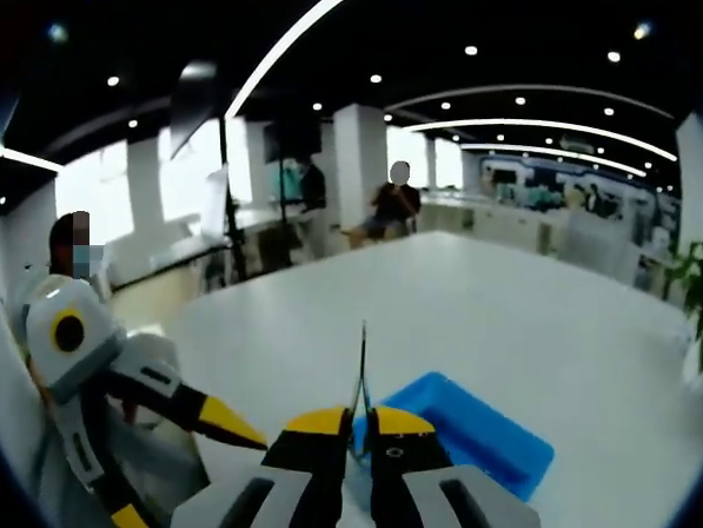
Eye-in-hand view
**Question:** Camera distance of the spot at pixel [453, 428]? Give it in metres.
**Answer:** 0.21

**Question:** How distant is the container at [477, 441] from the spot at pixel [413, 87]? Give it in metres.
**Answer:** 4.32

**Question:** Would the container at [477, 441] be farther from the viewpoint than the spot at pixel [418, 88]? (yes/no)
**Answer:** no

